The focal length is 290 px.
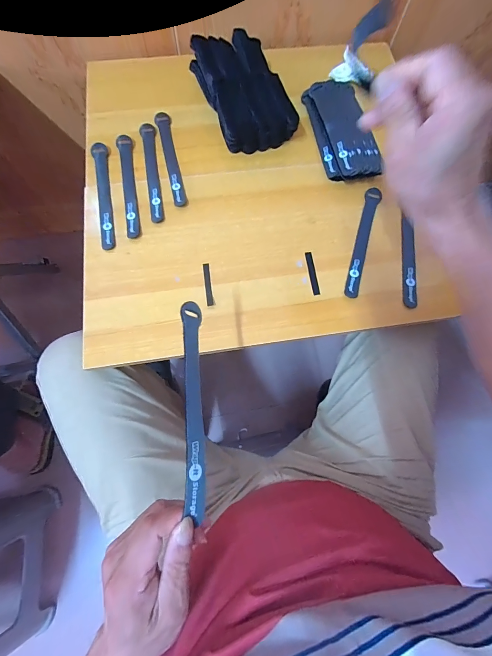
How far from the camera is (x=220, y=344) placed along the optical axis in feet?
1.30

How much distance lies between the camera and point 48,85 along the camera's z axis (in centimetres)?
58.2

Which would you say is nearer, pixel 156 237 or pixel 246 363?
pixel 156 237

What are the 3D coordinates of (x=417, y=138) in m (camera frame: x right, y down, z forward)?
(0.128, -0.142, 0.219)

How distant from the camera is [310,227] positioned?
1.508 feet

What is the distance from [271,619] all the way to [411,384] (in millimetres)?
347

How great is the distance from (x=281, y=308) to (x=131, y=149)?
0.37 metres

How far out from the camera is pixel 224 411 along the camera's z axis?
33.60 inches

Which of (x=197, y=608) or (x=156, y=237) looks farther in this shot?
(x=156, y=237)

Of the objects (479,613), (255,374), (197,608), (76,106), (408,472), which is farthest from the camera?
(255,374)

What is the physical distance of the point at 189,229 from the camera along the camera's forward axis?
452 mm

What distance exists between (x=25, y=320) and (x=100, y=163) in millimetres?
590

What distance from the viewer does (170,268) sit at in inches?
17.04

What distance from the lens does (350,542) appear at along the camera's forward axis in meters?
0.27

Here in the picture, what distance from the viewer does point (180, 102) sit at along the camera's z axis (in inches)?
20.70

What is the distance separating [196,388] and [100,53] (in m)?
0.69

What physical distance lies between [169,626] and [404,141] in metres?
0.41

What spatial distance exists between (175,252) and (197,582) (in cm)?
39.6

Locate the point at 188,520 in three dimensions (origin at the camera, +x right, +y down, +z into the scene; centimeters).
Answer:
(-4.6, 15.4, 23.4)

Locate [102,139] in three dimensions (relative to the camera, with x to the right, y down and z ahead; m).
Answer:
(-0.246, -0.323, 0.500)

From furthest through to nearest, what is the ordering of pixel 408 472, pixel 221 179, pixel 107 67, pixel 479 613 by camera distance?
1. pixel 107 67
2. pixel 221 179
3. pixel 408 472
4. pixel 479 613

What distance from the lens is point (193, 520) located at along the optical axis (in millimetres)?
237

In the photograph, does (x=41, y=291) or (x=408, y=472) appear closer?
(x=408, y=472)
